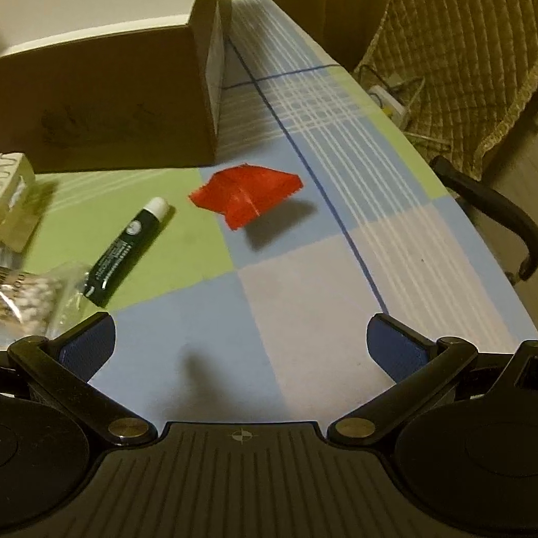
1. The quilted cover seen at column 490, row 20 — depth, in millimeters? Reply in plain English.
Looking through the camera, the quilted cover seen at column 490, row 20 is about 490 mm away.
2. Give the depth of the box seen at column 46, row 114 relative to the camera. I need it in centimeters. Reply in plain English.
Measured from the camera, the box seen at column 46, row 114 is 23.2 cm away.
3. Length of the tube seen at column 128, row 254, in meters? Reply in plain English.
At full length, the tube seen at column 128, row 254 measures close to 0.081 m.
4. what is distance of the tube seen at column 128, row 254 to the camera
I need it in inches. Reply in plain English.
From the viewpoint of this photo, the tube seen at column 128, row 254 is 9.2 in away.
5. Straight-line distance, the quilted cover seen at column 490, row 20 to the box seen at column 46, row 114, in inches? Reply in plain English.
In the real scene, the quilted cover seen at column 490, row 20 and the box seen at column 46, row 114 are separated by 26.3 in, point to point.
